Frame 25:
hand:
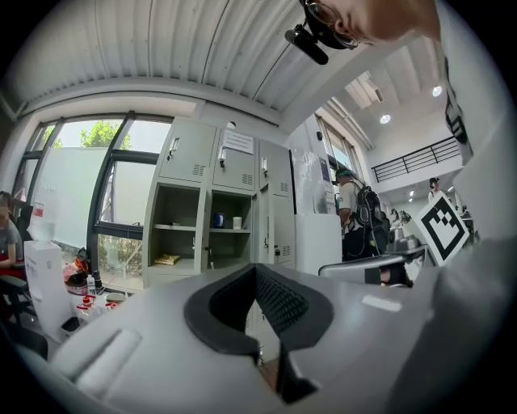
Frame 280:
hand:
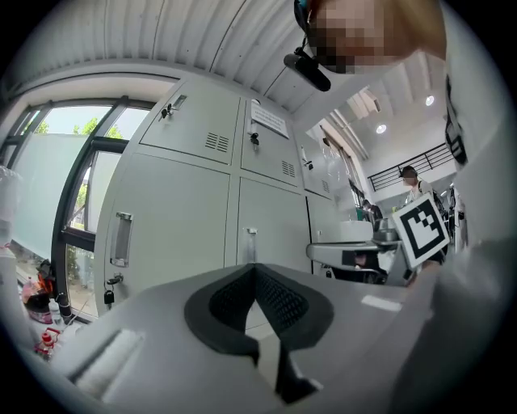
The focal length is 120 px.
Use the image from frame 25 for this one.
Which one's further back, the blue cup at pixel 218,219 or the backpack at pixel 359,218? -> The backpack, by depth.
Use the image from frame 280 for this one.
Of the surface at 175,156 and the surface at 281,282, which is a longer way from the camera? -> It's the surface at 175,156.
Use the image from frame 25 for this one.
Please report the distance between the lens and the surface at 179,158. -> About 58.4 centimetres.
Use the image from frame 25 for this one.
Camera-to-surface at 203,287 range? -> Maybe 6.4 centimetres.
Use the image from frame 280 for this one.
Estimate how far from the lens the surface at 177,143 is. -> Maybe 27.2 centimetres.
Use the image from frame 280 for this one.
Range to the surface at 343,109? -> It's 330.5 centimetres away.
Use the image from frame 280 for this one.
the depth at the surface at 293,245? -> I'd estimate 37.6 centimetres.
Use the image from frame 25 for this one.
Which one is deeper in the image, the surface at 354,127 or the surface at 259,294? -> The surface at 354,127, it's more distant.
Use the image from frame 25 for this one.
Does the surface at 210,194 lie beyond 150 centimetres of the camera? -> No.
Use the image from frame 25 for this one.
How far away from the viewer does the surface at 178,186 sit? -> Looks like 56.8 centimetres.
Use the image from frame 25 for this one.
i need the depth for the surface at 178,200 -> Somewhere near 79.1 centimetres.
